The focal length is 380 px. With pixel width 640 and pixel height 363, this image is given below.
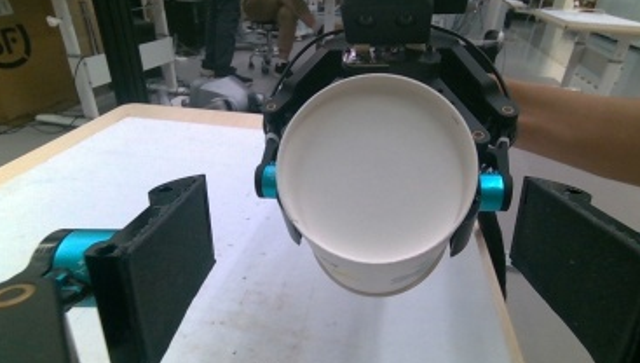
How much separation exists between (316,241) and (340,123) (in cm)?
3.9

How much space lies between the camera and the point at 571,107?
28.1 cm

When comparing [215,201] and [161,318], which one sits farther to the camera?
[215,201]

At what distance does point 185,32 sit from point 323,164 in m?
3.827

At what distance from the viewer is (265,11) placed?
3166 mm

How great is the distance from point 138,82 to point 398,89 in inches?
56.05

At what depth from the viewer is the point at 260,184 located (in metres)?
0.167

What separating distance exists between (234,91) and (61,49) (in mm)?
1114

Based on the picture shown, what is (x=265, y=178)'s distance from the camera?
6.50 inches

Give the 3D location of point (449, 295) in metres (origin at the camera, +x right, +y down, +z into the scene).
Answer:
(0.104, 0.092, 0.300)

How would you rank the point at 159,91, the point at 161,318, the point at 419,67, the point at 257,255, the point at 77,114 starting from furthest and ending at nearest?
the point at 159,91
the point at 77,114
the point at 257,255
the point at 419,67
the point at 161,318

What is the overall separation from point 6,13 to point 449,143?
2613mm

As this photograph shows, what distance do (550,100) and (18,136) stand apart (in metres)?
2.452

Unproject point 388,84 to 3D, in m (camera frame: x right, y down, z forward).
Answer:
(0.022, -0.031, 0.120)

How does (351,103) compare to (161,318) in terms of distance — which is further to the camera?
(351,103)

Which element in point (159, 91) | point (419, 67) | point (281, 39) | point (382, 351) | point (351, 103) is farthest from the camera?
point (281, 39)

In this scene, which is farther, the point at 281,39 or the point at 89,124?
the point at 281,39

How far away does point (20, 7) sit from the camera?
202.6 cm

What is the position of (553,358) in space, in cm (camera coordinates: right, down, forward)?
(58.2, 44.1, 91.1)

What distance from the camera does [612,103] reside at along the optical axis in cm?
27.7

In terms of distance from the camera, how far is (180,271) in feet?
0.282

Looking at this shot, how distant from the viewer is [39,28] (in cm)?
212.6

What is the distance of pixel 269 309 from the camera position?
0.281m
